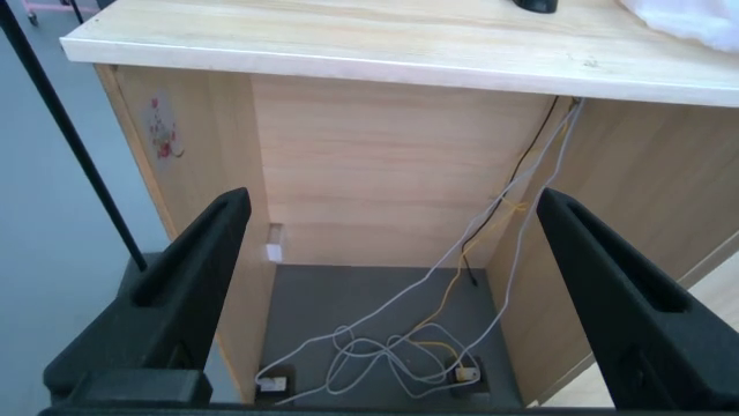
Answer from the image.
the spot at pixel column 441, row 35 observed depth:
385 mm
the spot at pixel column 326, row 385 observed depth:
1083 mm
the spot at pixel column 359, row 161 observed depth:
1015 mm
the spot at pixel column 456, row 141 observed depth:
984 mm
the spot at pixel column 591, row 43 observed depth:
413 mm
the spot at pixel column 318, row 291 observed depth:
1253 mm
